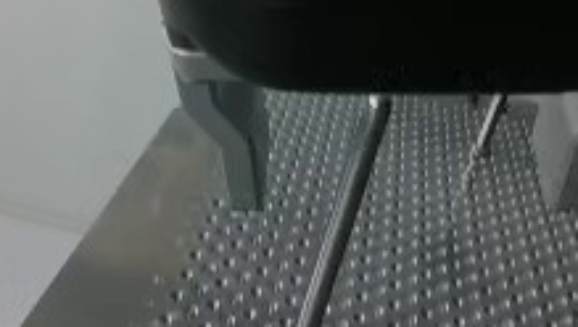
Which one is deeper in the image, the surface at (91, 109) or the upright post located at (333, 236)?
The surface at (91, 109)
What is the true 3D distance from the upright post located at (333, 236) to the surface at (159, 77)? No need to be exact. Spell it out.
One thousand forty-nine millimetres
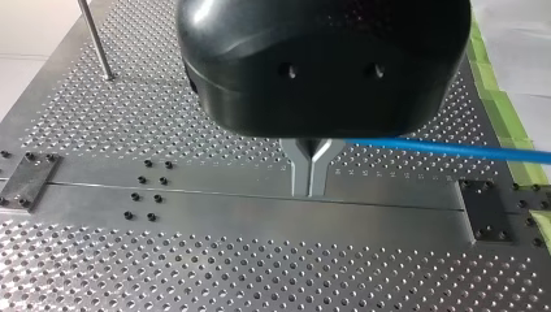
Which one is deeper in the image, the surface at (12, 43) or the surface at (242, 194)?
The surface at (12, 43)
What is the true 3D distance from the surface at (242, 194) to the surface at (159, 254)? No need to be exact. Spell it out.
One hundred thirty-three millimetres
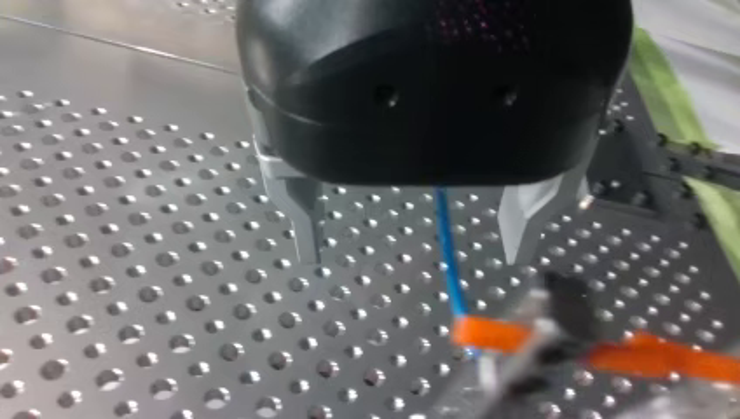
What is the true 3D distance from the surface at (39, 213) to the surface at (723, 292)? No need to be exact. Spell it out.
Three hundred seventy millimetres
